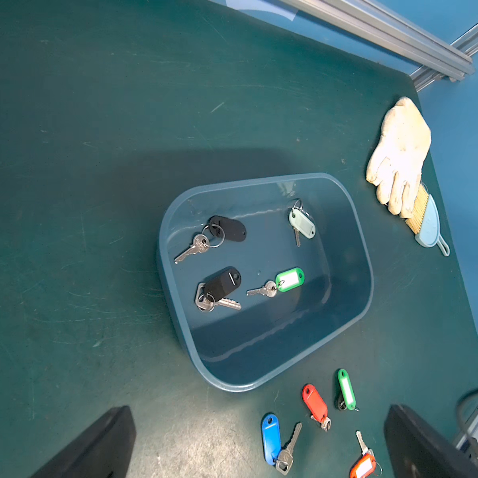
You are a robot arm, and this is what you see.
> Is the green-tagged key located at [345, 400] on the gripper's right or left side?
right
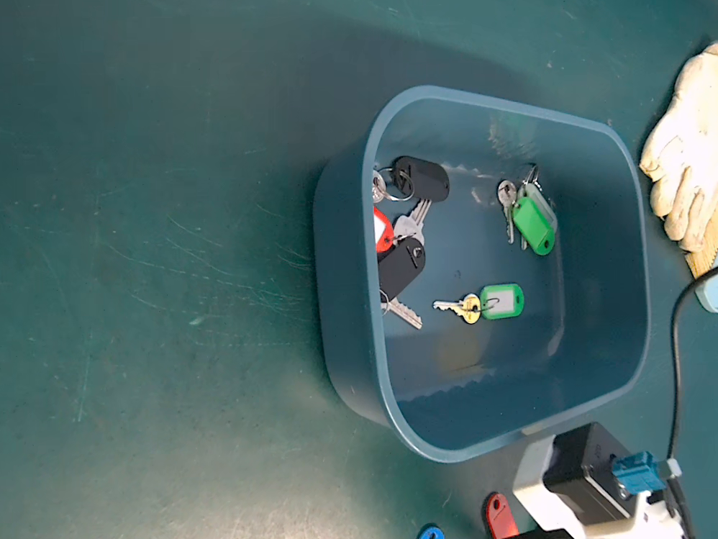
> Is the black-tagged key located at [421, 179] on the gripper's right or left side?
right
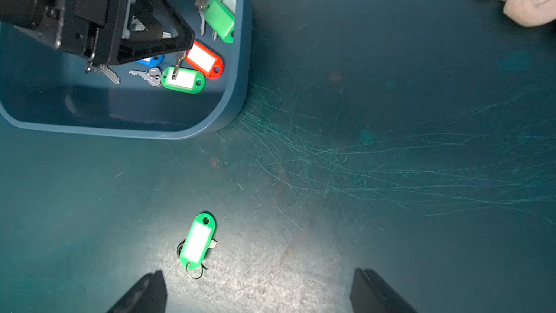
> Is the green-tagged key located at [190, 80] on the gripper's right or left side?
left
